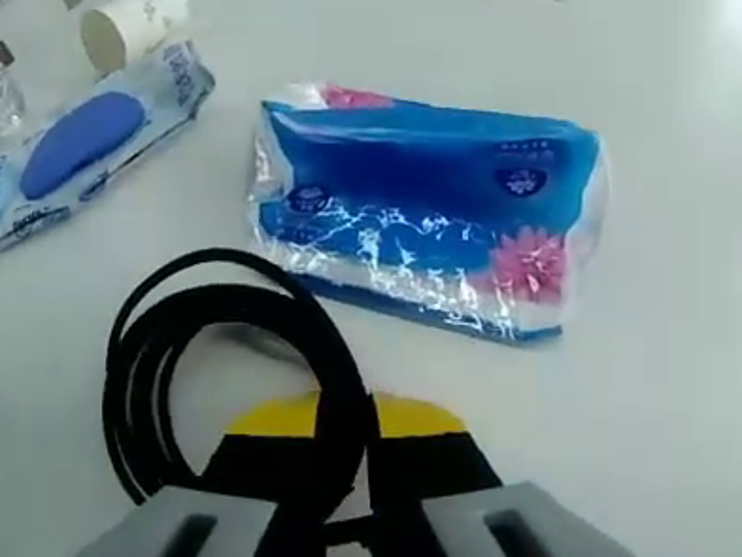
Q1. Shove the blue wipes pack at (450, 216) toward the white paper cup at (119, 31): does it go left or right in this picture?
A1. left

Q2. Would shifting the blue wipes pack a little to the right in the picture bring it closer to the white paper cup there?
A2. no

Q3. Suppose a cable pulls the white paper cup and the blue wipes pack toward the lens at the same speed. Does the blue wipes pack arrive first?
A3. yes

